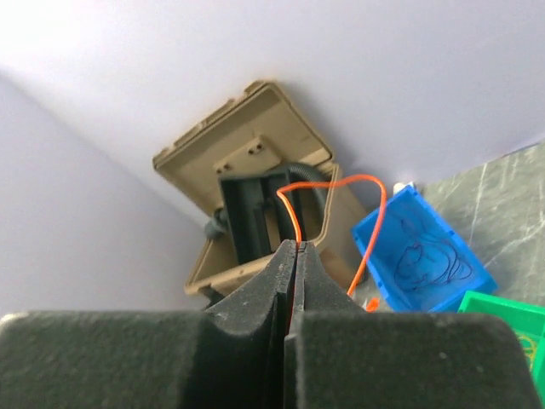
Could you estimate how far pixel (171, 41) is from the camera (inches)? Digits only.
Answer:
30.5
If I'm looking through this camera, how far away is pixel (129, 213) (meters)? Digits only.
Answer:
1.053
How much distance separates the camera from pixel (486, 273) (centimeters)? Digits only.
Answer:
52.3
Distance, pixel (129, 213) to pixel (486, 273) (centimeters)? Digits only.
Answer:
88.9
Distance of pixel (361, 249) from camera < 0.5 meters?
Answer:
No.
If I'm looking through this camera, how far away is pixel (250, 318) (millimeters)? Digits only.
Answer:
75
